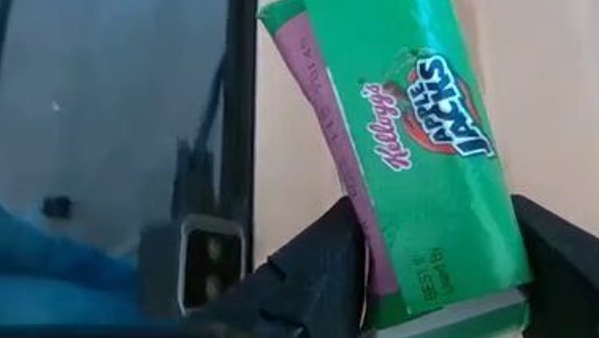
Now determine: the point at (241, 162) or the point at (526, 313), which is farther from the camera?
A. the point at (526, 313)
B. the point at (241, 162)
B. the point at (241, 162)
What's the range from the camera to the point at (267, 53)?
A. 59.6 centimeters
B. 17.1 centimeters
C. 111.3 centimeters
D. 31.9 centimeters
D. 31.9 centimeters
In three-dimensional space, how far apart are the point at (221, 208) and the point at (526, 313)?
A. 22.3 centimeters
B. 33.0 centimeters
A. 22.3 centimeters
What's the distance to the point at (221, 46) from the camera position?
A. 33.6 centimeters
B. 17.7 centimeters
A. 33.6 centimeters
camera distance: the point at (547, 170) less than the point at (221, 208)?
A. Yes
B. No
A. Yes
Less than 50 centimeters between the lens and the point at (572, 118)?
A. No
B. Yes
B. Yes
